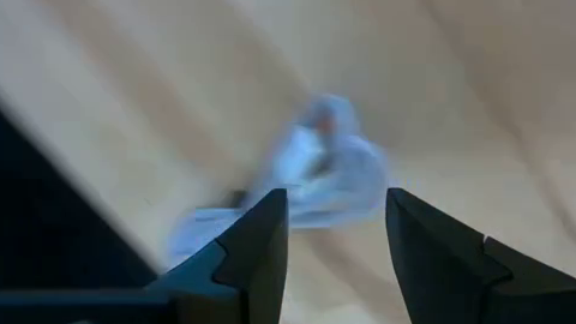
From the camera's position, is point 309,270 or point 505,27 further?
point 309,270

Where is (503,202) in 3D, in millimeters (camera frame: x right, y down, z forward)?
(60, 11, 106)

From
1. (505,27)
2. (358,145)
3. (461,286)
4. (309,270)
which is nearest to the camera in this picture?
(461,286)

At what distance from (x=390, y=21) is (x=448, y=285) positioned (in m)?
0.064

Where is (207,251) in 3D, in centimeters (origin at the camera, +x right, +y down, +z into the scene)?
(-1.4, 1.6, 7.1)

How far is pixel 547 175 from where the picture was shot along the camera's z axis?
0.318 feet

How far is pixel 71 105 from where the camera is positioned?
0.177 meters

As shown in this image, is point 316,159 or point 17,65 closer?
point 316,159

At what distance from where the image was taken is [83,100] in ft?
0.564

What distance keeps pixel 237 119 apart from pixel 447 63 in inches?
2.81

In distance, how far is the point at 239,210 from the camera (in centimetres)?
15.5

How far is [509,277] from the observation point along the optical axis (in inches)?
2.35

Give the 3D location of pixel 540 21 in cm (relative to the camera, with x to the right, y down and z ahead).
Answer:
(5.6, -3.1, 8.2)

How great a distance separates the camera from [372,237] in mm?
133

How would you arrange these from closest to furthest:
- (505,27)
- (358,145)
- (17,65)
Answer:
(505,27)
(358,145)
(17,65)

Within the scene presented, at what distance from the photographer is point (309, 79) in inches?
4.56

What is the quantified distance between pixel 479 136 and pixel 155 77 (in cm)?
11.1

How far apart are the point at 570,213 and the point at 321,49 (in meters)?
0.080

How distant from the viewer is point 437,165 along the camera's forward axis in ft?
0.360

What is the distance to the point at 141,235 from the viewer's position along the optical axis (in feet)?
0.660

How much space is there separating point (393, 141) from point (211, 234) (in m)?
0.087

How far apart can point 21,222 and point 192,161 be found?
0.542ft

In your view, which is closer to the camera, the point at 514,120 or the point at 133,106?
the point at 514,120
